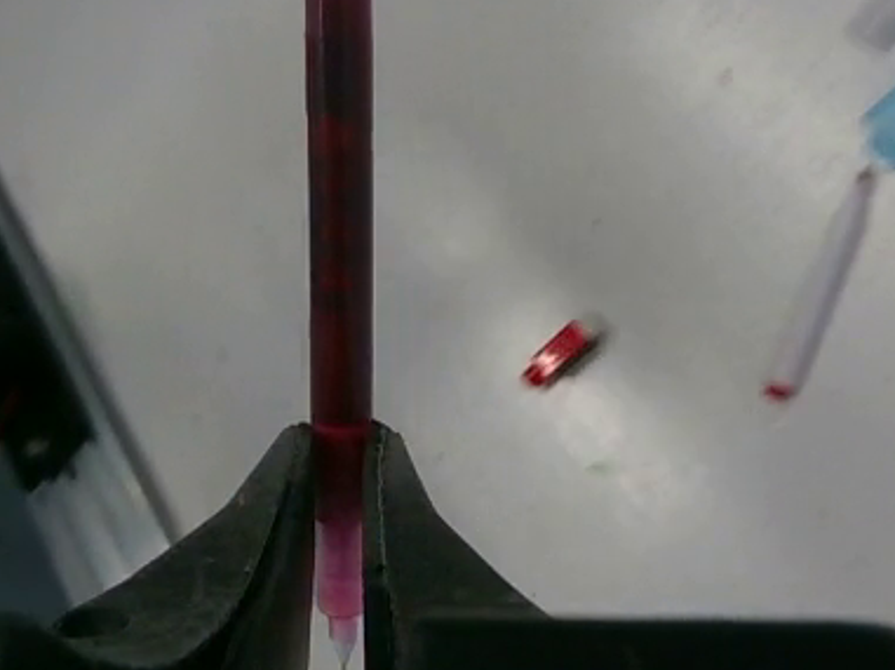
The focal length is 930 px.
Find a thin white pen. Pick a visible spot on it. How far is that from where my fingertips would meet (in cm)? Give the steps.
Where the fingertips would meet: at (341, 448), depth ~ 14.9 cm
Thin white pen: at (818, 297), depth ~ 33.6 cm
Ahead = object depth - fingertip depth = 33.6 - 14.9 = 18.7 cm
Right of the fingertips ~ 16.8 cm
Down from the fingertips ~ -3.2 cm
Straight-line distance = sqrt(ahead**2 + right**2 + down**2) = sqrt(18.7**2 + 16.8**2 + (-3.2)**2) = 25.3 cm
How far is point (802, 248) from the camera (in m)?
0.34
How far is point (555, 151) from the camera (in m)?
0.41
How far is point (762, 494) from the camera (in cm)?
34.3
